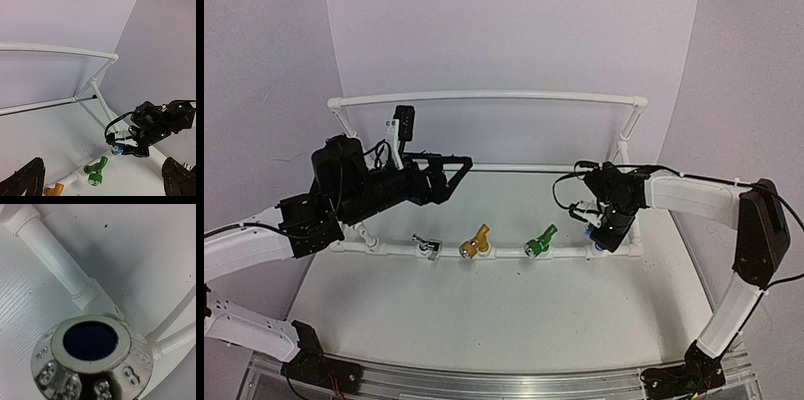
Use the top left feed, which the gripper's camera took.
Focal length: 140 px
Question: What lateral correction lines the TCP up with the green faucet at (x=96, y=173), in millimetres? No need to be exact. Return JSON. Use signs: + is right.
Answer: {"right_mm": -24}

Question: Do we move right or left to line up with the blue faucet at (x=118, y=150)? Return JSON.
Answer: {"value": "right"}

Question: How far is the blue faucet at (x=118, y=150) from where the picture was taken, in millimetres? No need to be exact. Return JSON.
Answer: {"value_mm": 465}

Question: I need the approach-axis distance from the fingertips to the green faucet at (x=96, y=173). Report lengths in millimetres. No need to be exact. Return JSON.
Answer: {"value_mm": 153}

